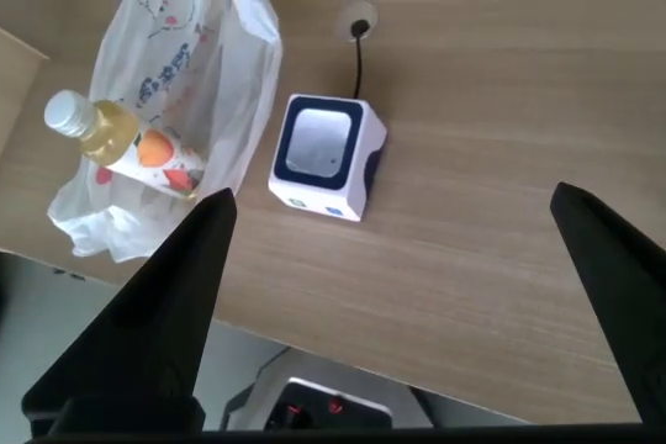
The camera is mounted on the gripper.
Which side edge, right or left, would the bag near (x=191, y=51) leave the frame through if it took the longest horizontal path out? Right.
Trimming one side off the image so that the bag near (x=191, y=51) stays in, which side goes, the left or right? Right.
